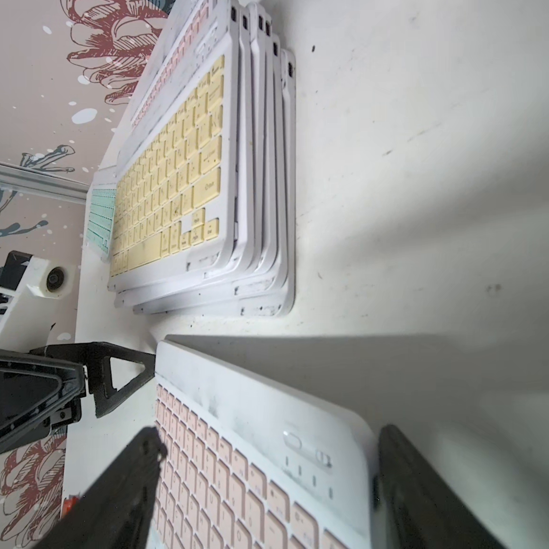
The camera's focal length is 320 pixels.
- Relative to the gripper, is the yellow keypad seen at 169,184 on the left?
a. No b. Yes
- b.
- Can you tell how far the yellow keypad seen at 169,184 is from the camera?
a. 10.2 cm b. 22.7 cm c. 15.2 cm d. 33.8 cm
- b.
